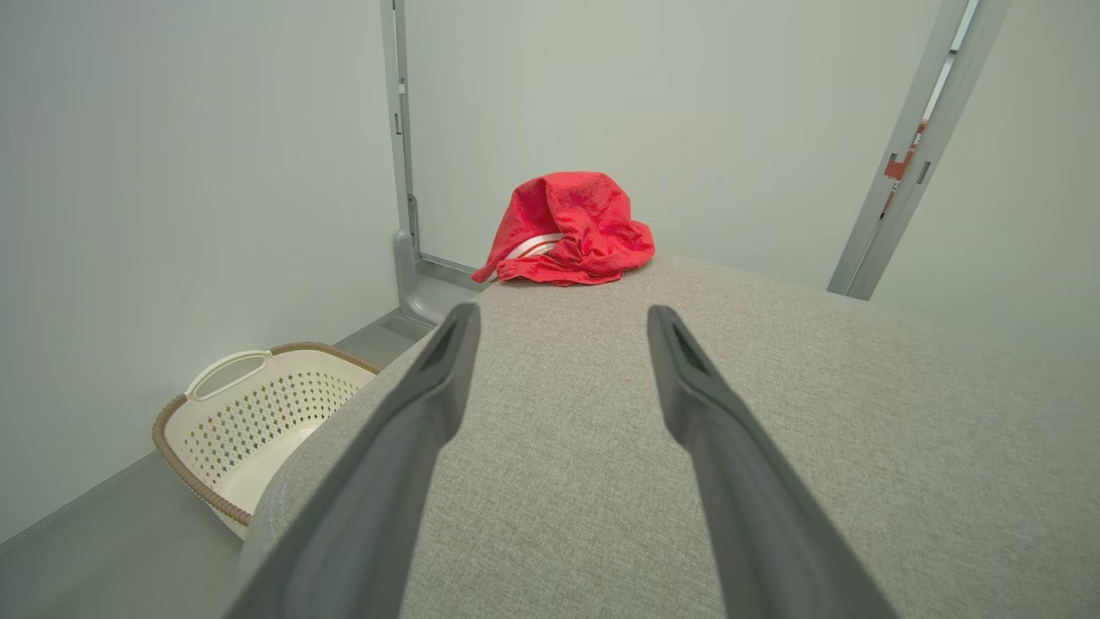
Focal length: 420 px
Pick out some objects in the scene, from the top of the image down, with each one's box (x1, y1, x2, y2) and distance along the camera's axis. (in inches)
red cloth: [473, 172, 654, 286]; 19.2 in
white laundry basket: [153, 343, 379, 538]; 23.9 in

